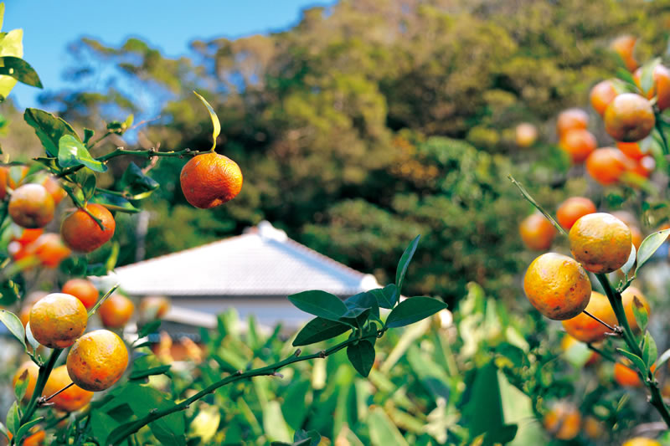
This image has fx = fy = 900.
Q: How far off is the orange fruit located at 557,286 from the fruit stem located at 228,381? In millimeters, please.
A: Approximately 205 millimeters.
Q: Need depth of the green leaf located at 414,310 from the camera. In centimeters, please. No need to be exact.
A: Approximately 53 centimeters.
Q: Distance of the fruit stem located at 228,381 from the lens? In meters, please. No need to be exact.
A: Its depth is about 0.53 meters.
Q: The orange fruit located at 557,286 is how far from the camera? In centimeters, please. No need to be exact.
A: Maybe 55 centimeters.
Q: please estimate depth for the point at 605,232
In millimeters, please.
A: The depth is 537 millimeters.
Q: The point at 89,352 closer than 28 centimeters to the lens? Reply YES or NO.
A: NO
